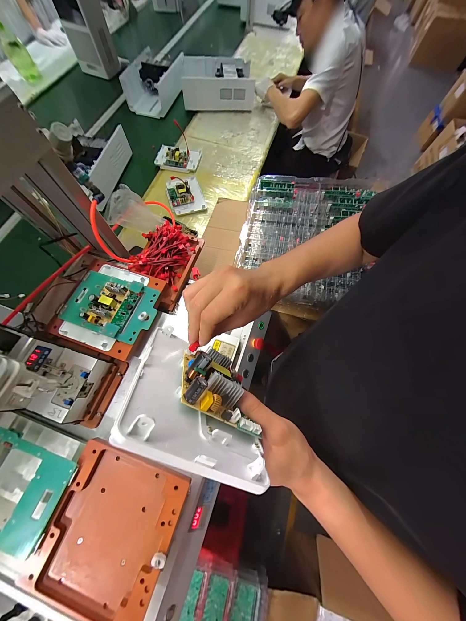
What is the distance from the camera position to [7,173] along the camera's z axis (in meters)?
0.393

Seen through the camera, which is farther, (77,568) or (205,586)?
(205,586)

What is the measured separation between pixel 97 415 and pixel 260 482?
1.403 ft

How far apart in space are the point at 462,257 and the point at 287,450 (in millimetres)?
252

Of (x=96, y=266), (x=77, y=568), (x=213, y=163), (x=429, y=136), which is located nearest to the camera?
(x=77, y=568)

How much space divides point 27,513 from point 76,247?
58.0 centimetres

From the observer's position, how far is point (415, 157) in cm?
196.6

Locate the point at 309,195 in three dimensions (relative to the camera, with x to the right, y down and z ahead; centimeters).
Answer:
(22.4, -33.7, 61.9)

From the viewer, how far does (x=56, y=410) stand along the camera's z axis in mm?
385

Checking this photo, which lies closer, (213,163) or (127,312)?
(127,312)

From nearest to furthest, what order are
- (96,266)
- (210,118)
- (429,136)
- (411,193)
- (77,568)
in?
(411,193)
(77,568)
(96,266)
(210,118)
(429,136)

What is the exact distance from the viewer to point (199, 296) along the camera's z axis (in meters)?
0.233

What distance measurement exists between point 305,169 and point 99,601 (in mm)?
1616

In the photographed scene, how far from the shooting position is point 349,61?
2.699 feet

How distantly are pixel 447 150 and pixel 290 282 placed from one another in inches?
90.21

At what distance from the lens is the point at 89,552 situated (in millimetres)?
342

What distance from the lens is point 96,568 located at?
33.4 centimetres

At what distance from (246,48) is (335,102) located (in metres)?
0.676

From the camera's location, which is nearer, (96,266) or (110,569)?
(110,569)

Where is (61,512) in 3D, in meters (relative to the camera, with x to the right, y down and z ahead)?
(-0.285, 0.335, 0.350)

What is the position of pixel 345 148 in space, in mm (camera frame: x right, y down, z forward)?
(621, -891, 1163)

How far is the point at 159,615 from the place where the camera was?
35.6 centimetres

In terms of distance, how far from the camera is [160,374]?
20.8 centimetres
